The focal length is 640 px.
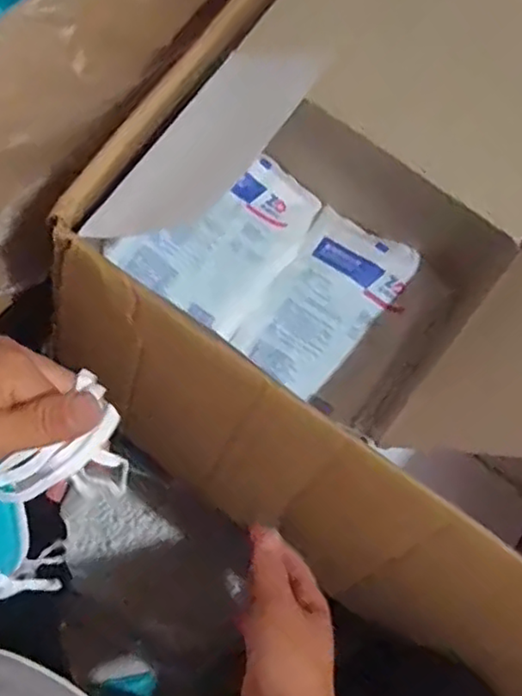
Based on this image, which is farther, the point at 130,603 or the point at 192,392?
the point at 130,603

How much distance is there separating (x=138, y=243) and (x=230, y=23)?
0.595 feet

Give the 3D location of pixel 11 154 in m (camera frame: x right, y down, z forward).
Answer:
(-0.207, -0.157, 0.534)

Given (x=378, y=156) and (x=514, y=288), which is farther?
(x=378, y=156)

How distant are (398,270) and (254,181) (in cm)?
14.7

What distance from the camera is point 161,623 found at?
0.867 m

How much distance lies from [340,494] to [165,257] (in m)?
0.242

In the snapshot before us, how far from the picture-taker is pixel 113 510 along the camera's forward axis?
0.877 metres

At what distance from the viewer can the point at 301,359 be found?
56.7 cm

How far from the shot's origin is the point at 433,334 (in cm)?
59.2

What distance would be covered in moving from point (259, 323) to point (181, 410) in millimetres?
119

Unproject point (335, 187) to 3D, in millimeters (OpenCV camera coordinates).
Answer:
(61, -137, 609)

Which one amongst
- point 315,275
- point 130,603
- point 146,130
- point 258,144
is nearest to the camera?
point 258,144

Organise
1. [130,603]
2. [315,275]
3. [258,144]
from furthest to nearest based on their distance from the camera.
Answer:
1. [130,603]
2. [315,275]
3. [258,144]

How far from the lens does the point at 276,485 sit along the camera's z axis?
481mm

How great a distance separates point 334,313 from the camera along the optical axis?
583mm

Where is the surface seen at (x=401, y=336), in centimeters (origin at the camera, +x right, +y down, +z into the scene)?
(11.9, -0.5, 59.4)

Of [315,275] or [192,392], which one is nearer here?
[192,392]

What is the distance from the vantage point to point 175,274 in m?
0.552

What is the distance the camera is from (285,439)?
1.532 ft

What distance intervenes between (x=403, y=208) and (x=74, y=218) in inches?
11.31

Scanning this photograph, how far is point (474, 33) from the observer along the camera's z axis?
27.58 inches

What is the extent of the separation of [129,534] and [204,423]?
0.453m
